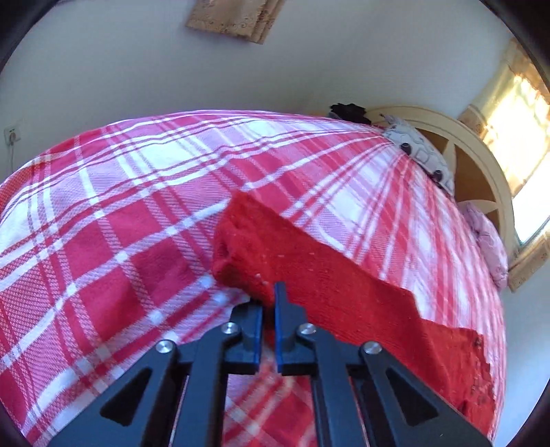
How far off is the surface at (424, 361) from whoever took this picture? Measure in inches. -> That's 5.6 in.
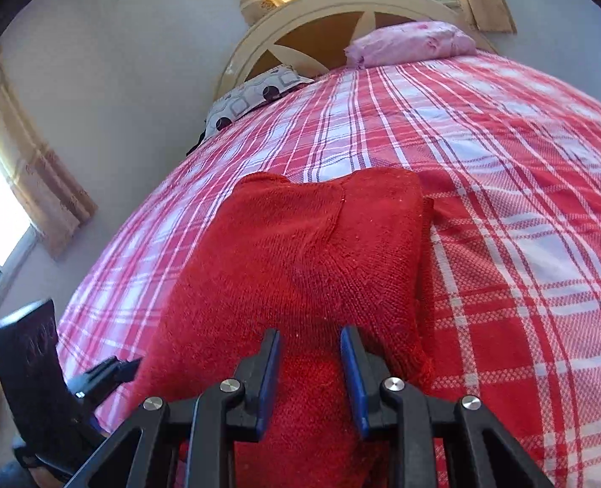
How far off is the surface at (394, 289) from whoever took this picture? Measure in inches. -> That's 5.0 in.
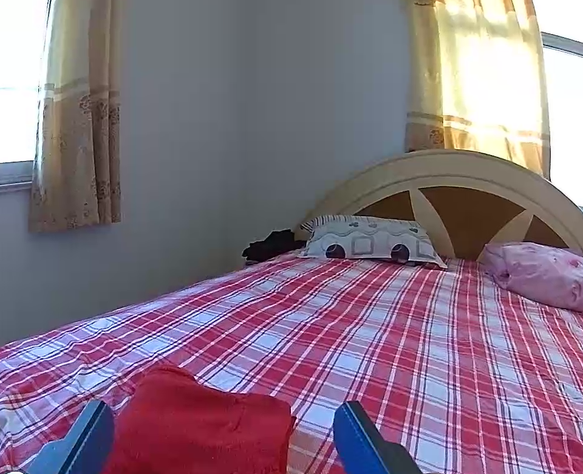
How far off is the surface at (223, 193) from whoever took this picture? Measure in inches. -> That's 90.8 in.
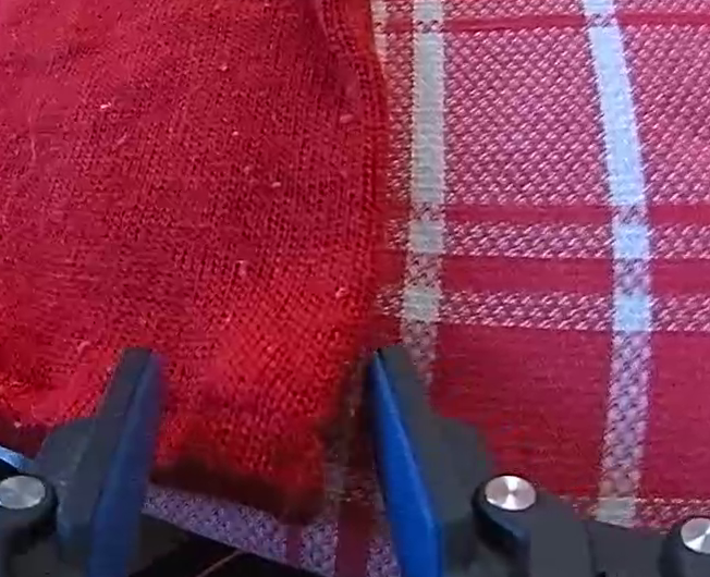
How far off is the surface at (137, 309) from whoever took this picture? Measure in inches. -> That's 5.3 in.
